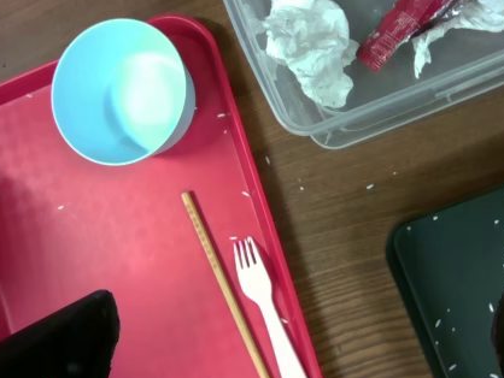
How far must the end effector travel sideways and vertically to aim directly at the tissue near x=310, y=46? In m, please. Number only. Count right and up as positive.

0.002, 0.032

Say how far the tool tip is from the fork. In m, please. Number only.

0.246

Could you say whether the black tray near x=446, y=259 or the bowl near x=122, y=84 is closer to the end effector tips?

black tray

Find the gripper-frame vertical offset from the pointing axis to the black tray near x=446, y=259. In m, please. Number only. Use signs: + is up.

-0.127

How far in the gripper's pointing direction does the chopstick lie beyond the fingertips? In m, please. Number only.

0.215

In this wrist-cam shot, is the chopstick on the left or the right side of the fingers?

left

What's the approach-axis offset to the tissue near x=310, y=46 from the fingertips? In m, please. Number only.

0.234

